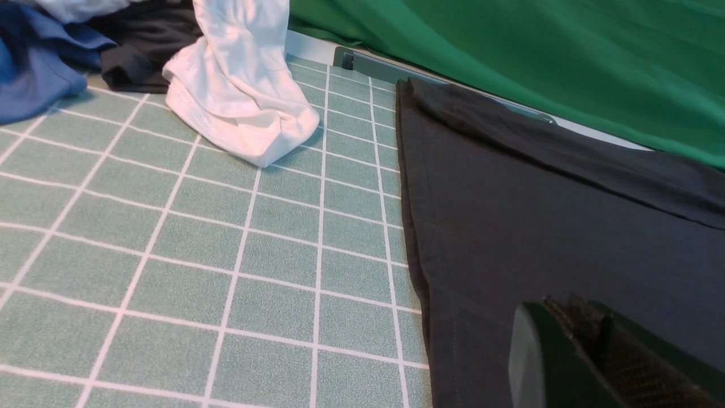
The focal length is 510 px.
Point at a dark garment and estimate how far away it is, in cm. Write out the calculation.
Location: (152, 27)
Edge pixels: (101, 61), (201, 33)
Size in the image = sqrt((201 - 101)**2 + (61 - 33)**2) = 104 px
Physical size ~ 8.2 cm
Distance = focal length * physical size / size in the image = 510 * 8.2 / 104 = 40.2 cm
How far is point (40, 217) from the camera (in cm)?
26.5
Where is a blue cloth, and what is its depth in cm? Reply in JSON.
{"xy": [38, 80], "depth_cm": 33.4}
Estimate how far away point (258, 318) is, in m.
0.27
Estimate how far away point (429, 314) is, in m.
0.31
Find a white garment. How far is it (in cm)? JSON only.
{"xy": [235, 95], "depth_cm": 40.0}
